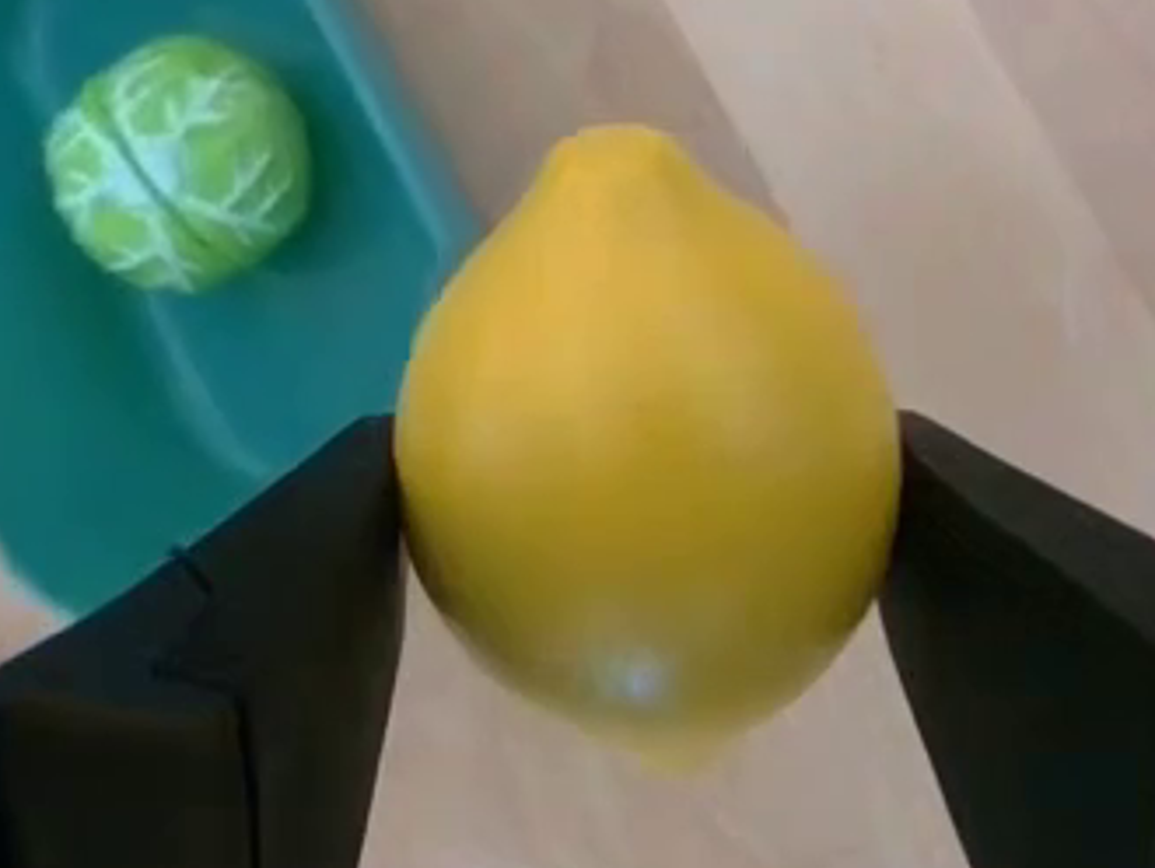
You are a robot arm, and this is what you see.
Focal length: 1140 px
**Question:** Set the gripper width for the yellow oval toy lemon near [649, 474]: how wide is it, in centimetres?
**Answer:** Something like 4.2 centimetres.

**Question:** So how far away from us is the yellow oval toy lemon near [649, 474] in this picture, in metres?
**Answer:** Maybe 0.081 metres.

